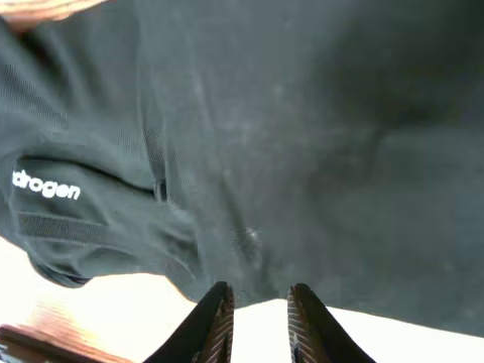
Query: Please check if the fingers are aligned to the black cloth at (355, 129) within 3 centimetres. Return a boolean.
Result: False
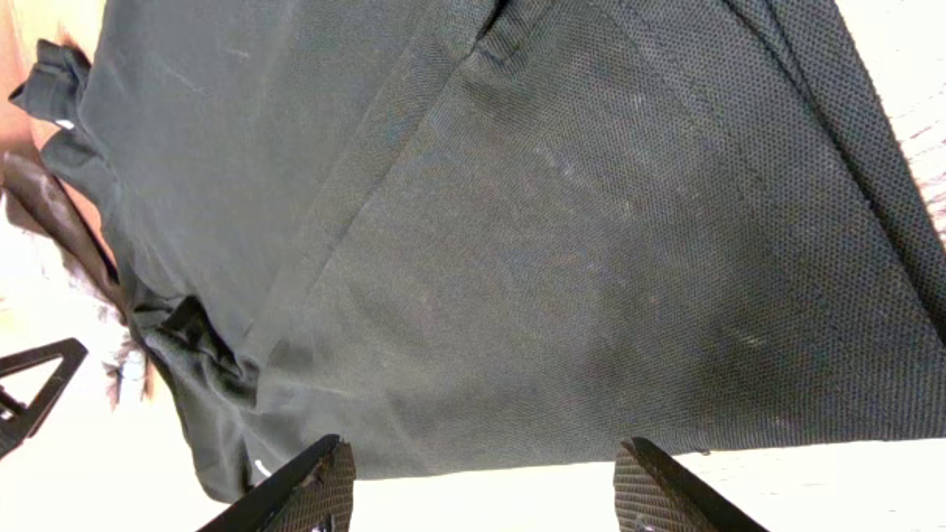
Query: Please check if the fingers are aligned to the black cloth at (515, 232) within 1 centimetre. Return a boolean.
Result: False
